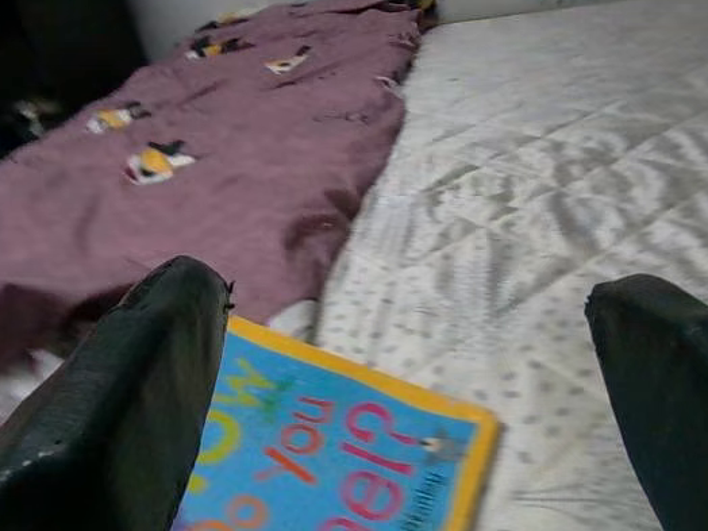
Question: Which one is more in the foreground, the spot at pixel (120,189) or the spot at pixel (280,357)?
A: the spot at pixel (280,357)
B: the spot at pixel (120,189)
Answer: A

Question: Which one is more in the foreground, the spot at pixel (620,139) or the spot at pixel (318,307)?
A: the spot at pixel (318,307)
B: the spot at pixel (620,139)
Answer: A

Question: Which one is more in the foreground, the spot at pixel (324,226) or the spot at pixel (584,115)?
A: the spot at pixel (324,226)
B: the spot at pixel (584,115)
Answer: A

